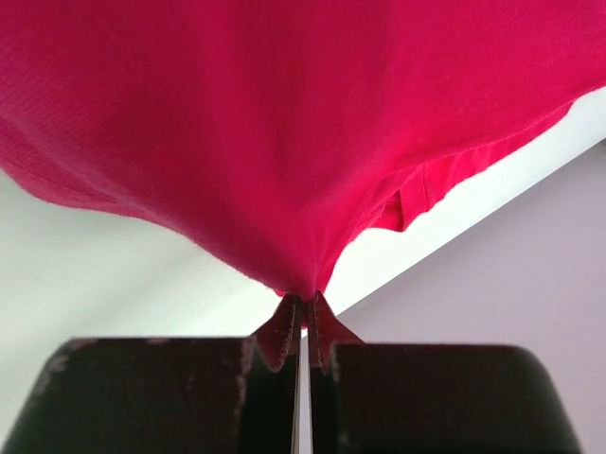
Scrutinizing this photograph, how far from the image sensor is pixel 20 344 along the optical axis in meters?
0.16

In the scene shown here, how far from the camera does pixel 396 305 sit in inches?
16.60

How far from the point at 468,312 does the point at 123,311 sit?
35.1 centimetres

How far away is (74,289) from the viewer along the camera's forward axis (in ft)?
0.50

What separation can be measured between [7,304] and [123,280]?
0.04 m

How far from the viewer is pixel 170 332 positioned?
0.770ft

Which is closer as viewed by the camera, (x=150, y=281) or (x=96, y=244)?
(x=96, y=244)

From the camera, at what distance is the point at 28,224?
0.12m

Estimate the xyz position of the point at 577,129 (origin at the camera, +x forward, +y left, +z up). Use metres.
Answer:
(0.367, -0.271, 0.101)

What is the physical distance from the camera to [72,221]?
12.4 cm

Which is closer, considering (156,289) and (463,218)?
(156,289)

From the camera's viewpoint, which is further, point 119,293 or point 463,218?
point 463,218

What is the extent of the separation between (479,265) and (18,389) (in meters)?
0.42

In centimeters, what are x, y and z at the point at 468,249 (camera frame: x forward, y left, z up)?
(42.9, -18.7, -2.3)

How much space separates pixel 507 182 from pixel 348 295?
0.20 metres

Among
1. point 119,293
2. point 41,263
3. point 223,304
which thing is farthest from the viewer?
point 223,304

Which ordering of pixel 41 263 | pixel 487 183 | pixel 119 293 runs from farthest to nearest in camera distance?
pixel 487 183
pixel 119 293
pixel 41 263

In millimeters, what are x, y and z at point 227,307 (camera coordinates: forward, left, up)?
(254, 55, -53)

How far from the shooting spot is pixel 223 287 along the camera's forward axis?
22.5 centimetres

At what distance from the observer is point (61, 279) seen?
0.470 feet

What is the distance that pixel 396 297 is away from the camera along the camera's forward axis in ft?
1.39

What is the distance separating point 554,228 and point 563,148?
0.09 meters

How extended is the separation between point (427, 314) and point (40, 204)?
0.38 m
